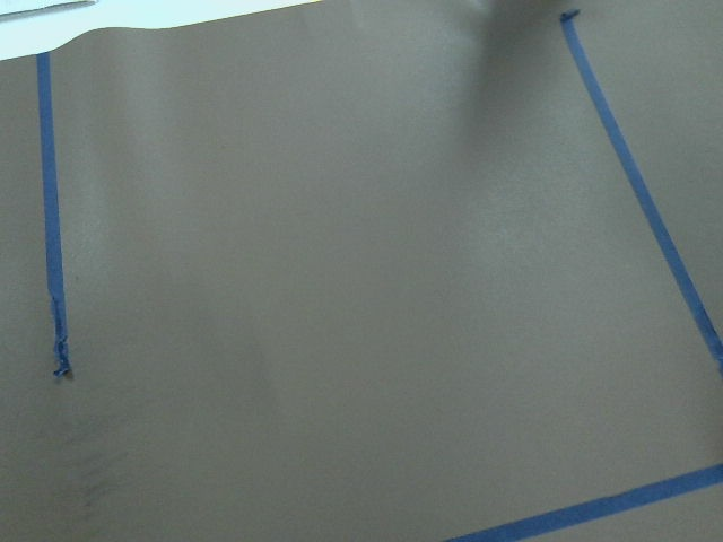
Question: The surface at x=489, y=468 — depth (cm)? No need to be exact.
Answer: 31 centimeters

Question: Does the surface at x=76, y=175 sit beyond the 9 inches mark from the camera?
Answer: yes

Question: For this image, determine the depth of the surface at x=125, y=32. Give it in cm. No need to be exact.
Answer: 40 centimeters

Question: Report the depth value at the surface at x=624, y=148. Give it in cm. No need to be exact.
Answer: 38 centimeters

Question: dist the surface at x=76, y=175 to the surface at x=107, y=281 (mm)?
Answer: 85 millimeters

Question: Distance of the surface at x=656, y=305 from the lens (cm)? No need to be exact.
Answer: 34 centimeters

